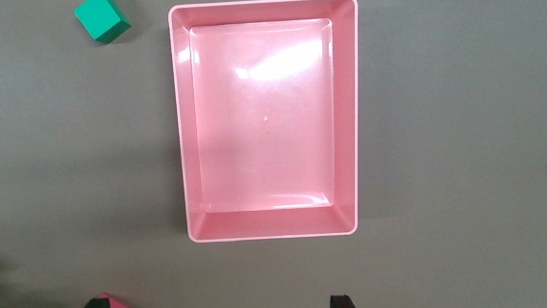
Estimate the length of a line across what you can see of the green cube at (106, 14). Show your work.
Real size ≈ 5.6 cm
Edges: (86, 30), (118, 6)
Size in the image = √((118 − 86)² + (30 − 6)²) = 40 px
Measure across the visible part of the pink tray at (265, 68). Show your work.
Real size ≈ 32.6 cm
Edges: (262, 1), (277, 237)
Size in the image = √((277 − 262)² + (237 − 1)²) = 236 px
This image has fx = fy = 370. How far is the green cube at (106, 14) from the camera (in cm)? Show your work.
Depth = focal length × real size / size in the image = 370 × 5.6 / 40 = 51.8 cm
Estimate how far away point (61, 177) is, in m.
0.619
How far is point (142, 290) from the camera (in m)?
0.662
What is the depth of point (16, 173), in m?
0.618
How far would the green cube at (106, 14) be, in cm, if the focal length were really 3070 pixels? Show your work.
Depth = focal length × real size / size in the image = 3070 × 5.6 / 40 = 429.8 cm
